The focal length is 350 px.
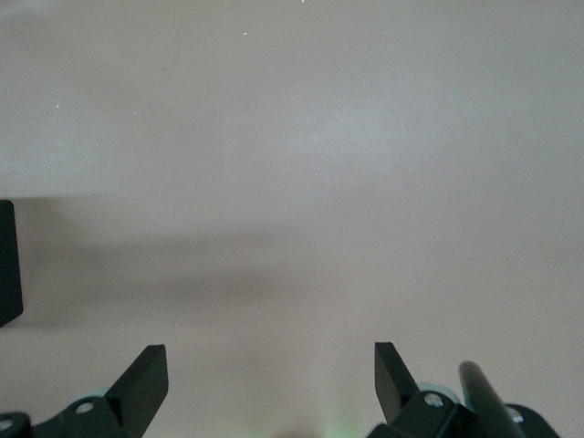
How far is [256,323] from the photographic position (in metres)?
0.68

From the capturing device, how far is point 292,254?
66.1cm

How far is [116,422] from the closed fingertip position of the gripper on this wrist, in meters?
0.08

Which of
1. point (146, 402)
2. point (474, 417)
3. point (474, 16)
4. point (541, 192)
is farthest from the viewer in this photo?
point (541, 192)

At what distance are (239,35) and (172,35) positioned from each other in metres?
0.12

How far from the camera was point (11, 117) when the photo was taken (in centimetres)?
63.1

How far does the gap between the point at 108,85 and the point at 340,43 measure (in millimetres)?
418

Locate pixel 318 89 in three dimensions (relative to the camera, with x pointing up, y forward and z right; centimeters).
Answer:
(23.0, 62.1, 4.2)

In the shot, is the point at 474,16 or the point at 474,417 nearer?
the point at 474,417

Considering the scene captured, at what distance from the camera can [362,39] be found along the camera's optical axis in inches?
23.95

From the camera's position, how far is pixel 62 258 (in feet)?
2.18

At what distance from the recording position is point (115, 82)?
2.041 ft

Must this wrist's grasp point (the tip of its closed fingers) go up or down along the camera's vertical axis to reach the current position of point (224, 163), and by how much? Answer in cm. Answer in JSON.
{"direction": "up", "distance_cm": 16.2}

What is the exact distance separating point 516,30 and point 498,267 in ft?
1.38

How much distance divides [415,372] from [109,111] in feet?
2.49

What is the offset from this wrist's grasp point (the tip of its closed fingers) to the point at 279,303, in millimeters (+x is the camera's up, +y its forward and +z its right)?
(-98, 510, -17)

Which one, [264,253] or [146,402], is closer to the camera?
[146,402]

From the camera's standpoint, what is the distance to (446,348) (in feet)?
2.24

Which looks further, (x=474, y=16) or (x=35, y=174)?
(x=35, y=174)

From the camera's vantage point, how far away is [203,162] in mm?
639

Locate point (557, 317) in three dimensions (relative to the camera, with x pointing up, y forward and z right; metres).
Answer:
(-0.186, 0.673, 0.508)

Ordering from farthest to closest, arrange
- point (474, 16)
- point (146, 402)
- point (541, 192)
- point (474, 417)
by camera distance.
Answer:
1. point (541, 192)
2. point (474, 16)
3. point (146, 402)
4. point (474, 417)

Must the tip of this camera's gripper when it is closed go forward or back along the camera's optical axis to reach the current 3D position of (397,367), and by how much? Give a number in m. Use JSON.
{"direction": "back", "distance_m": 0.041}

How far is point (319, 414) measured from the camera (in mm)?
705

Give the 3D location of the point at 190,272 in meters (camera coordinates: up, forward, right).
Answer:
(-0.098, 0.667, -0.197)

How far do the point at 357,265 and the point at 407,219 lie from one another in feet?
0.41

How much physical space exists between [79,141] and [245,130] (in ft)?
1.00
